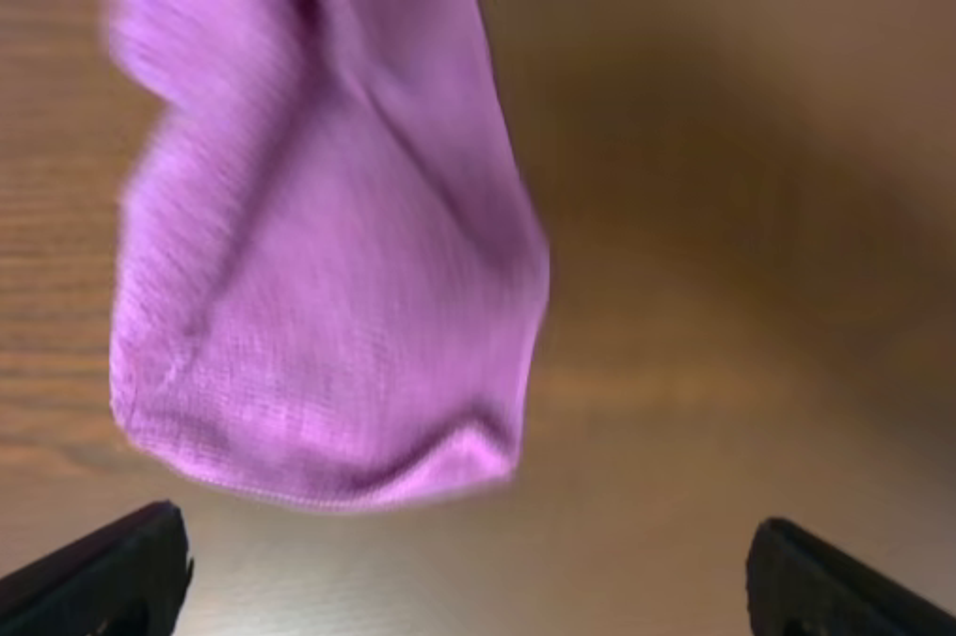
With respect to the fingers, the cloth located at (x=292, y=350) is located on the left.
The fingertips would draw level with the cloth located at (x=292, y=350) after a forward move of 0.144 m.
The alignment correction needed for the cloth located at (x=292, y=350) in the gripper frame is 0.069 m left and 0.034 m down.
